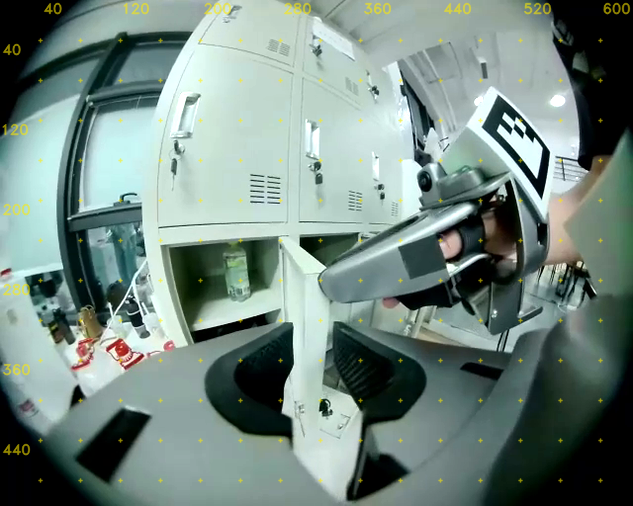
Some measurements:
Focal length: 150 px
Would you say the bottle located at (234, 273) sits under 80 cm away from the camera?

Yes

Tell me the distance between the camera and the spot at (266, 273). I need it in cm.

Approx. 54.3 cm

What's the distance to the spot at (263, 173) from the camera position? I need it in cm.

Approx. 29.1 cm

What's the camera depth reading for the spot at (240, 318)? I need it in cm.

Approx. 37.3 cm

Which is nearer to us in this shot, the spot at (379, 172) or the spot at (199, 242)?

The spot at (199, 242)

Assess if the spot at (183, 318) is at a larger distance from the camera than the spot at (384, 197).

No

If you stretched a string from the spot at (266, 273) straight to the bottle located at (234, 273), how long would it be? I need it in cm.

Approx. 14.4 cm

